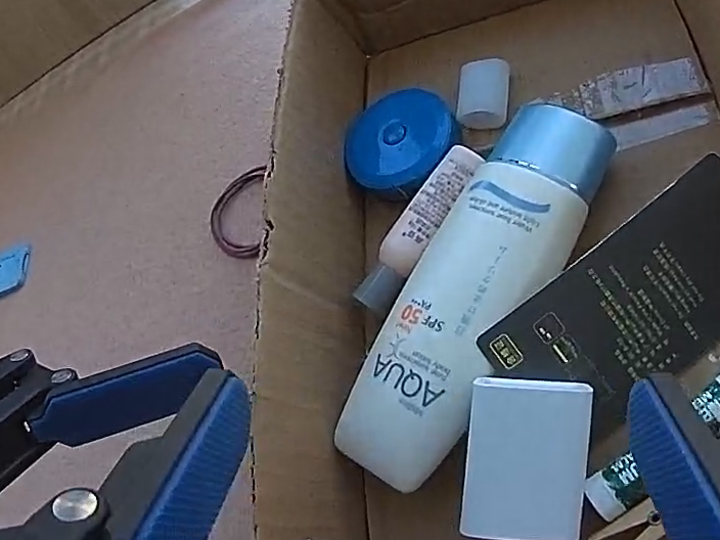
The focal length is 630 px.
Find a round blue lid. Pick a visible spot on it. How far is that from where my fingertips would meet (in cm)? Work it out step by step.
Where the fingertips would meet: at (441, 387), depth ≈ 12.9 cm
Round blue lid: at (395, 143), depth ≈ 25.8 cm
Forward = object depth − fingertip depth = 25.8 − 12.9 = 12.9 cm
Right of the fingertips ≈ -1.8 cm
Down from the fingertips ≈ -6.5 cm
Total distance = √(forward² + right² + down²) = √(12.9² + (-1.8)² + (-6.5)²) = 14.6 cm
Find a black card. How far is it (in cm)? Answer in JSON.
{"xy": [685, 268], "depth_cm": 18.7}
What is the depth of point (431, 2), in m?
0.288
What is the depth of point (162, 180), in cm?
35.1
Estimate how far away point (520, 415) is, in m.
0.169
